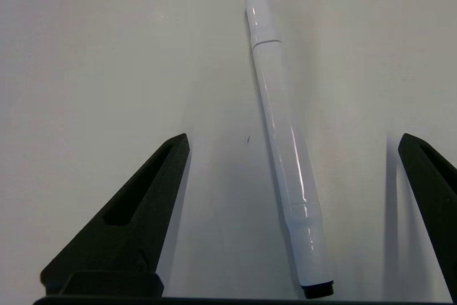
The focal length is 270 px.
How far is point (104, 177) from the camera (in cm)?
13.0
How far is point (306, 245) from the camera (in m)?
0.12
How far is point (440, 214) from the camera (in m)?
0.09
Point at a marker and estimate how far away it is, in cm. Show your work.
Pixel: (288, 147)
Endpoints: (271, 151), (304, 144)
Apparent size = √((304 - 271)² + (151 - 144)²) = 34 px
Actual size ≈ 1.6 cm
Depth = focal length · actual size / apparent size = 270 · 1.6 / 34 = 12.7 cm
